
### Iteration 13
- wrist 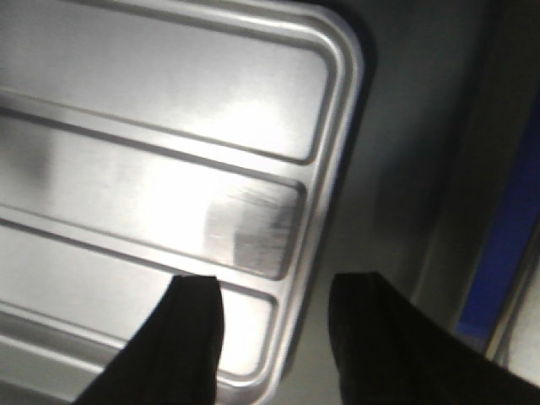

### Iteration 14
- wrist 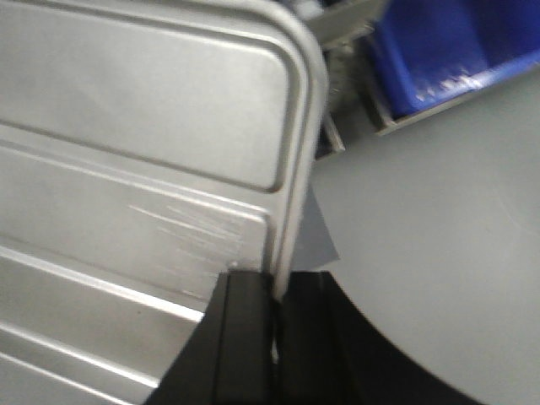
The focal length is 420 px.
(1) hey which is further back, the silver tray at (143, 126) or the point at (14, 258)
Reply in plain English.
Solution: Of the two, the silver tray at (143, 126) and the point at (14, 258), the farther is the point at (14, 258).
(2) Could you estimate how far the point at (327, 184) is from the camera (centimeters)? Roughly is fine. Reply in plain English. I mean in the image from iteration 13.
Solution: Seen from the camera, the point at (327, 184) lies at a depth of 14 centimeters.
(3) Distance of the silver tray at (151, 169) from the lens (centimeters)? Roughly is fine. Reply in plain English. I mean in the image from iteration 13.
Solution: The camera depth at the silver tray at (151, 169) is 15 centimeters.
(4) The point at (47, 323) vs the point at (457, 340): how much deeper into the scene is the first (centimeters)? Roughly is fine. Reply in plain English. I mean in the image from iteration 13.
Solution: The extra depth of the point at (47, 323) over the point at (457, 340) is 9 centimeters.
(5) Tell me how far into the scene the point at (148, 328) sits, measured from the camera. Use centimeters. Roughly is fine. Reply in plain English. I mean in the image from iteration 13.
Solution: Looking through the camera, the point at (148, 328) is about 9 centimeters away.
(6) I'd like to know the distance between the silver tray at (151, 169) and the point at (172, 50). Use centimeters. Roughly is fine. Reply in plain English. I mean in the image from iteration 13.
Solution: Measured point to point, the silver tray at (151, 169) and the point at (172, 50) are 4 centimeters apart.
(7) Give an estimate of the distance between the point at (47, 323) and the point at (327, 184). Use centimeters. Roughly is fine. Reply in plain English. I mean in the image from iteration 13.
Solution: The direct distance between the point at (47, 323) and the point at (327, 184) works out to 13 centimeters.
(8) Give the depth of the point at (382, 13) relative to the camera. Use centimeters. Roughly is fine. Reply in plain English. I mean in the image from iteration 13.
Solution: Looking through the camera, the point at (382, 13) is about 13 centimeters away.
